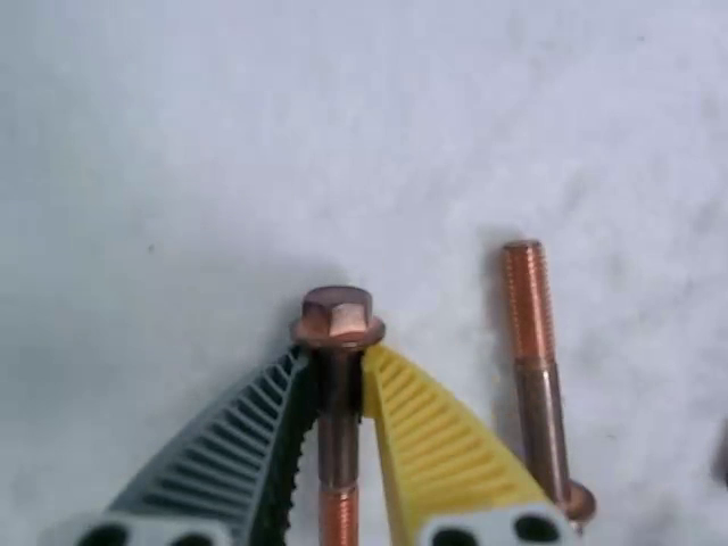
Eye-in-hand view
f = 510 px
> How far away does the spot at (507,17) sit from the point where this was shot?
It's roughly 0.117 m from the lens.
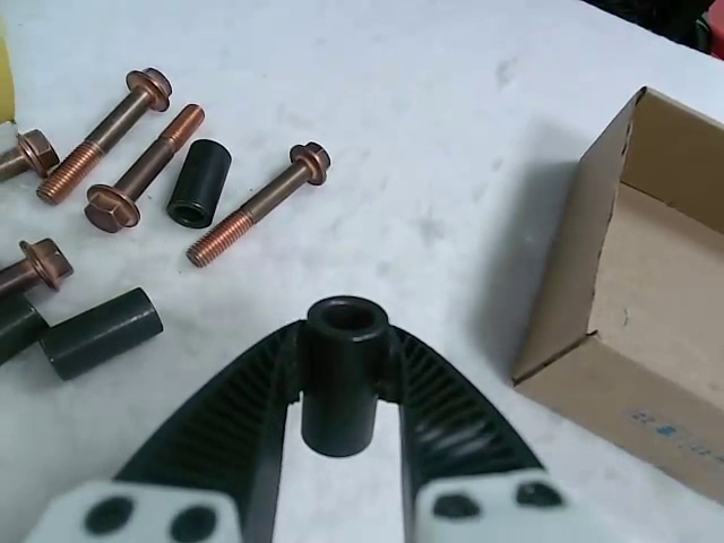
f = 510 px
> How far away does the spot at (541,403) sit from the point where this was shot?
It's roughly 0.199 m from the lens.
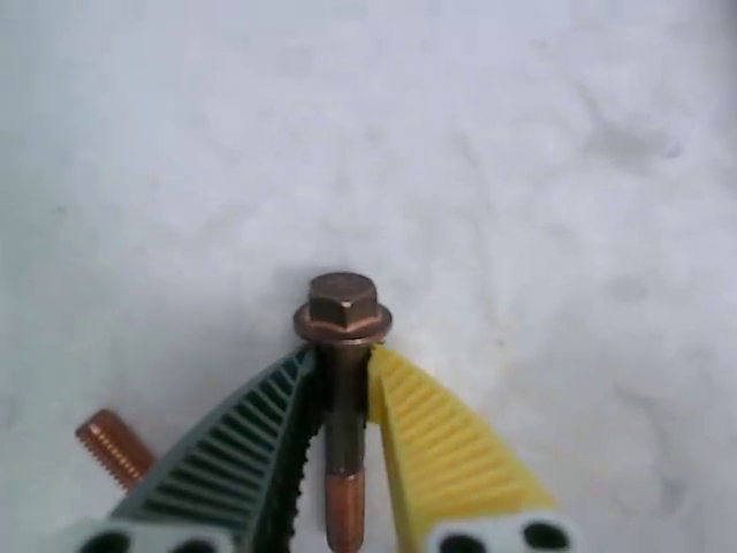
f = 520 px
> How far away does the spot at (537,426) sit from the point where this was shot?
It's roughly 0.133 m from the lens.
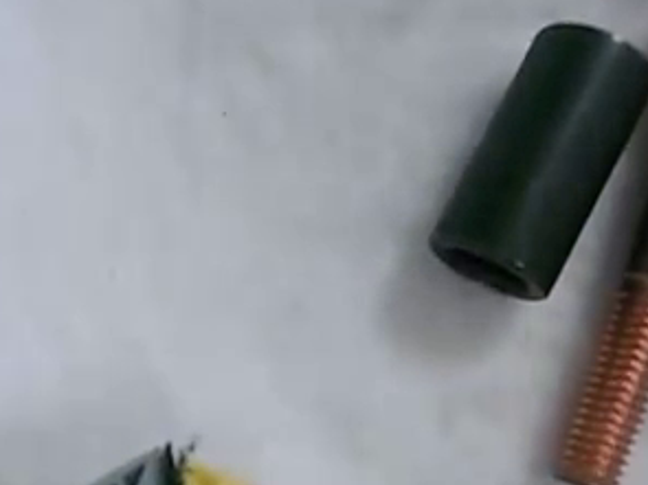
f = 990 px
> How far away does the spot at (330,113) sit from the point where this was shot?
It's roughly 0.152 m from the lens.
